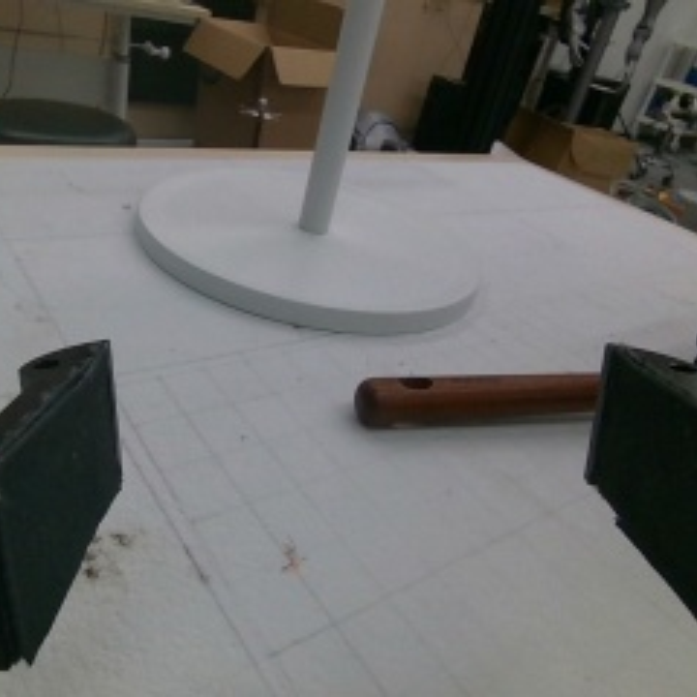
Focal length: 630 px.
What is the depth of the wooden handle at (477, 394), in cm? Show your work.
Real size ≈ 1.9 cm
Edge pixels: (477, 375), (478, 422)
Size in the image = √((478 - 477)² + (422 - 375)²) = 47 px
Depth = focal length · real size / size in the image = 630 · 1.9 / 47 = 25.5 cm
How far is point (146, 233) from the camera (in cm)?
33.8
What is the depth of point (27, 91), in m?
1.873
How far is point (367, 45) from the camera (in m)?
0.328
